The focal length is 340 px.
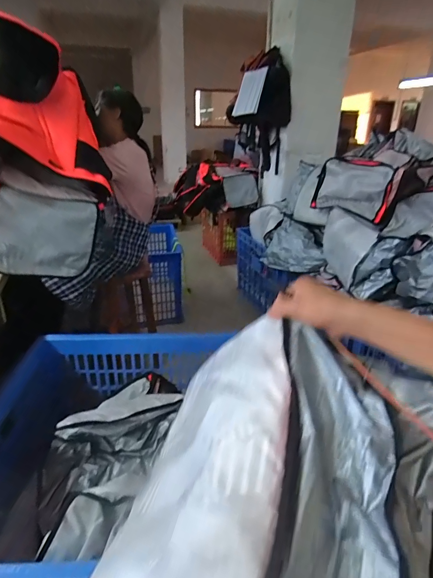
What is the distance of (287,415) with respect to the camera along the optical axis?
1.375 feet

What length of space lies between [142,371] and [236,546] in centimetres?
80.7

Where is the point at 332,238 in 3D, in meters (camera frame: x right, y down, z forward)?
(0.446, -0.199, 1.299)

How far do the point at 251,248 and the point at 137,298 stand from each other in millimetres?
784

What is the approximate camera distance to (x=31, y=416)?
1.275 metres

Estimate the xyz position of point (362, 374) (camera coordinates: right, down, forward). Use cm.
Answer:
(20.5, 11.7, 49.0)

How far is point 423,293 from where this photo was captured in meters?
0.970

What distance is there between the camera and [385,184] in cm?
125.3

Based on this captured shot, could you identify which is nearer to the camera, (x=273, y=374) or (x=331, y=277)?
(x=273, y=374)

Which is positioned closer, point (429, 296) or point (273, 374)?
point (273, 374)

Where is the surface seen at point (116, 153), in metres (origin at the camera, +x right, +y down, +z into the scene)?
(-0.368, -0.502, 1.195)

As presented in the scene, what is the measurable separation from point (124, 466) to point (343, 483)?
636mm

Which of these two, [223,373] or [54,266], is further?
[54,266]

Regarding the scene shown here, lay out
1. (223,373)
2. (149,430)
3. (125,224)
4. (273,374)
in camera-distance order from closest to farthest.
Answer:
(273,374)
(223,373)
(149,430)
(125,224)

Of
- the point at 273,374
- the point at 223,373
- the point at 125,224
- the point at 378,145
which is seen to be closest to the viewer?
the point at 273,374

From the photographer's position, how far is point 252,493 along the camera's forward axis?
0.353 m

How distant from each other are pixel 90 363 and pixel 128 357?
12.2cm

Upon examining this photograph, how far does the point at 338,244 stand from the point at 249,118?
3.921 ft

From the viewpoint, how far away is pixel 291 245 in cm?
157.7

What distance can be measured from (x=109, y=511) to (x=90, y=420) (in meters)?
0.288

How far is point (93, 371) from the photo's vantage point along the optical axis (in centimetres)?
107.7

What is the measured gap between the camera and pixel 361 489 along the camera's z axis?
38.0cm

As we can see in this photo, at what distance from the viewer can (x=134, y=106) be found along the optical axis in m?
1.361
